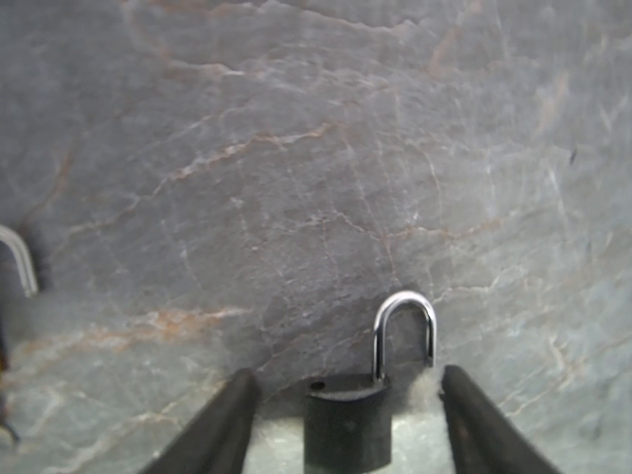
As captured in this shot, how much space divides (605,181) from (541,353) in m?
0.073

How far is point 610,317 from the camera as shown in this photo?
0.336 ft

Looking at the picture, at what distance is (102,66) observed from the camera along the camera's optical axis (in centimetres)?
9.5

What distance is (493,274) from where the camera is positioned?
0.331 feet

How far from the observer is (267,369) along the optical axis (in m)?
0.102

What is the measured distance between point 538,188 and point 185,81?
0.138 metres

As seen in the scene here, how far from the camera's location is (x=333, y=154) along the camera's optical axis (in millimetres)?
97

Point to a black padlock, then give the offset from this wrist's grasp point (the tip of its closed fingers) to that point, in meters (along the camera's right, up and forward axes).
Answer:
(346,419), offset (0.001, -0.007, -0.006)

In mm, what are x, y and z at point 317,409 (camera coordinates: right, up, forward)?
(1, -55, 92)

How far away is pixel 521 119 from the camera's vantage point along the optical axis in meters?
0.097

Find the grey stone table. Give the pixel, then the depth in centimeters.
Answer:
(328,164), 9.8 centimeters

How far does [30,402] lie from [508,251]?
18.1 cm

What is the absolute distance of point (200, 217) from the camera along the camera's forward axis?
0.099m

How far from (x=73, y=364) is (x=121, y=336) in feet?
0.057

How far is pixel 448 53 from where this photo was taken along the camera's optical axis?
9.5 cm

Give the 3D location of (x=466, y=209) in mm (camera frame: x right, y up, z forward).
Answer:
(60, 10, 99)
